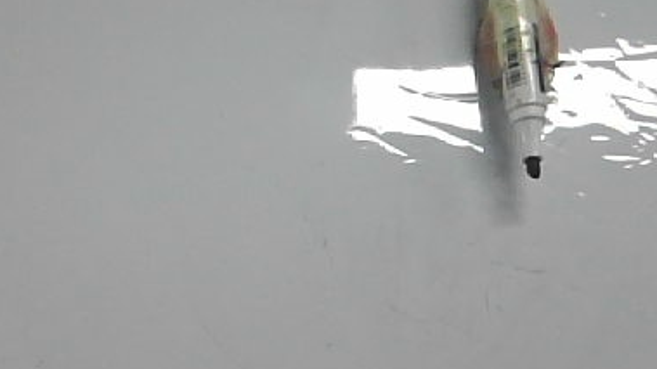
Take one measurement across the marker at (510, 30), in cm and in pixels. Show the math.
Actual span ≈ 2.8 cm
Edge pixels: (481, 30), (555, 30)
Span in pixels = 555 − 481 = 74 px
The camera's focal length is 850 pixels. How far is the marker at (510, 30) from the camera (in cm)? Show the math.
Distance = focal length × actual span / span in pixels = 850 × 2.8 / 74 = 32.2 cm
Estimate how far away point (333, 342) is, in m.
0.306
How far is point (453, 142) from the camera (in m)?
0.329
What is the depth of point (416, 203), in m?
0.322
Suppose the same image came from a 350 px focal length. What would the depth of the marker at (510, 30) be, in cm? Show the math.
Distance = focal length × actual span / span in pixels = 350 × 2.8 / 74 = 13.2 cm
